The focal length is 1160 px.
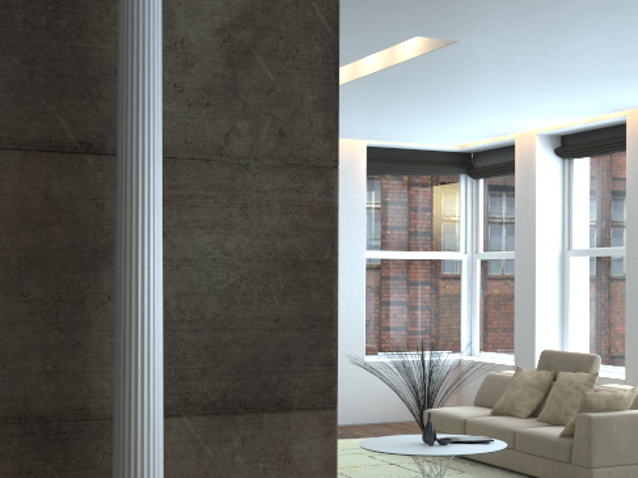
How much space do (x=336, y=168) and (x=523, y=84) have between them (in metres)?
4.07

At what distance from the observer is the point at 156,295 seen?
4.27 m

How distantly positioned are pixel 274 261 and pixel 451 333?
8.56m

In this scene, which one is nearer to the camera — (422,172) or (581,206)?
(581,206)

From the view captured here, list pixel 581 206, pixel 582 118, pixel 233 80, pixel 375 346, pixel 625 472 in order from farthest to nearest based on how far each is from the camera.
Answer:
pixel 375 346, pixel 581 206, pixel 582 118, pixel 625 472, pixel 233 80

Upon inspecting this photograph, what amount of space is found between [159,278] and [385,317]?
864 centimetres

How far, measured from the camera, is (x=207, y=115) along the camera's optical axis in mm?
4662

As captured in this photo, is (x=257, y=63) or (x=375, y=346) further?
(x=375, y=346)

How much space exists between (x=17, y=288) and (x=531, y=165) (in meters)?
7.87

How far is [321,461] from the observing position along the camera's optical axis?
15.7 ft

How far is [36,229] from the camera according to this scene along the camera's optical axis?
4.40 meters

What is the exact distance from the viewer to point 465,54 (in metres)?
7.49

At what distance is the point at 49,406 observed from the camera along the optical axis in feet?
14.4

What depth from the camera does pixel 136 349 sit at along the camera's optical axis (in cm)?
422

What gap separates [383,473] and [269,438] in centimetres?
450

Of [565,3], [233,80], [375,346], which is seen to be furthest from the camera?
[375,346]

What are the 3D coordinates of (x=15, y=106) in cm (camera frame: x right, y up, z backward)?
(-110, 48, -439)

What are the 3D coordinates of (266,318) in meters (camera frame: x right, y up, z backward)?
(-0.21, -0.32, -4.73)

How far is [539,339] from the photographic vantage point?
11366 millimetres

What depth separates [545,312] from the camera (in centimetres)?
1140

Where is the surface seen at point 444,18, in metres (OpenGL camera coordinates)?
(0.70, 1.23, -6.50)

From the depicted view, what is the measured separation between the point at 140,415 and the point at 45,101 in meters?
1.22

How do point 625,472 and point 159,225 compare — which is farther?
point 625,472
